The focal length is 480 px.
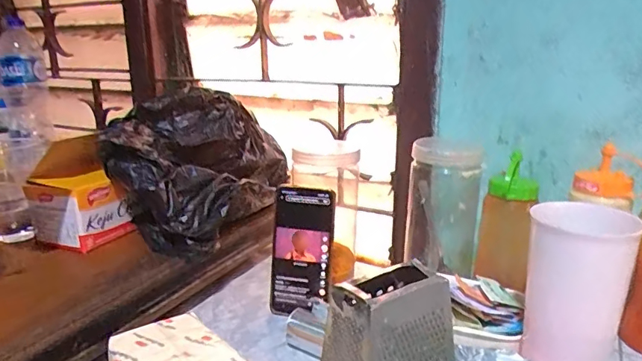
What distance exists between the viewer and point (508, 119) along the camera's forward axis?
2.048 ft

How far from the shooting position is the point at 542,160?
24.45 inches

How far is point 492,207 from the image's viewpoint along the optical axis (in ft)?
1.97

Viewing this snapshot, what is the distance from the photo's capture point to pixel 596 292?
415 mm

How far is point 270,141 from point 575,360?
51.6 centimetres

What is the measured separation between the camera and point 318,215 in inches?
23.83

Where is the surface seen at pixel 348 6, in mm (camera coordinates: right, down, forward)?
(41, -252, 698)

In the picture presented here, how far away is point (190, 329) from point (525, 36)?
50.4 cm

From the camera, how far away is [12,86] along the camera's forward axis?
3.361 ft

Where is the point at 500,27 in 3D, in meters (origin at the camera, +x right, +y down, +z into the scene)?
(0.223, -0.191, 0.598)

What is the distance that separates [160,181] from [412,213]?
0.34 meters

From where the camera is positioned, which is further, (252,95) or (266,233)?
(252,95)

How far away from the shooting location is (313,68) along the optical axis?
0.84 meters

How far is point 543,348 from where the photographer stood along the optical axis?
46.4cm

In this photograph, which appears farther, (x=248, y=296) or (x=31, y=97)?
(x=31, y=97)

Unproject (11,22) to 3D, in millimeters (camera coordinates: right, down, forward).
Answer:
(-658, -337, 1024)

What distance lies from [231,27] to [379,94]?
293 millimetres

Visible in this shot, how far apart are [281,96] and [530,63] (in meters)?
0.44

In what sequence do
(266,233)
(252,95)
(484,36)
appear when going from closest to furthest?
(484,36)
(266,233)
(252,95)

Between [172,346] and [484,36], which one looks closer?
[172,346]

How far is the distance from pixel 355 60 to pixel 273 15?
0.510 feet

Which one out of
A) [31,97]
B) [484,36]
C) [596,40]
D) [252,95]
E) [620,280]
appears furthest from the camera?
[31,97]

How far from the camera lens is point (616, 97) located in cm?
56.3
